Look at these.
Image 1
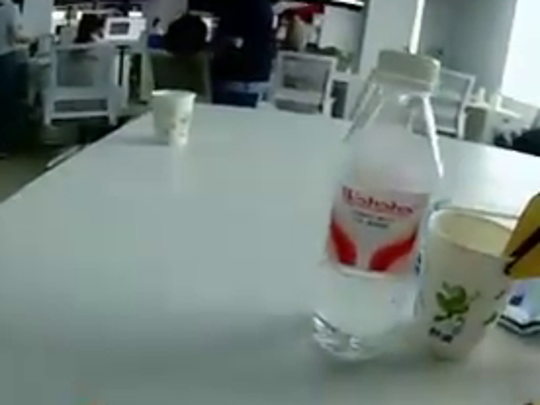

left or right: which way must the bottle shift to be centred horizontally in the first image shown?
Left.
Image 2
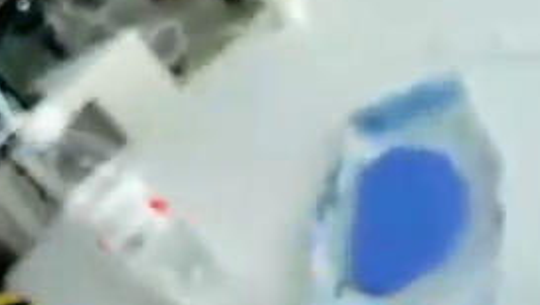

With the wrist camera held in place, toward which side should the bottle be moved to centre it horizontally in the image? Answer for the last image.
Right.
